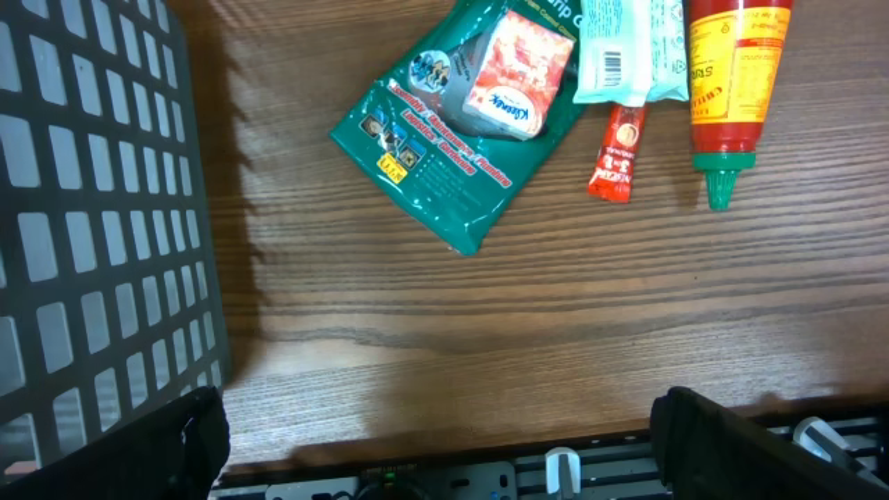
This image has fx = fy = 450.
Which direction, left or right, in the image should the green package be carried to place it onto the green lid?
right

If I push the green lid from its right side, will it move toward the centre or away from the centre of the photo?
toward the centre

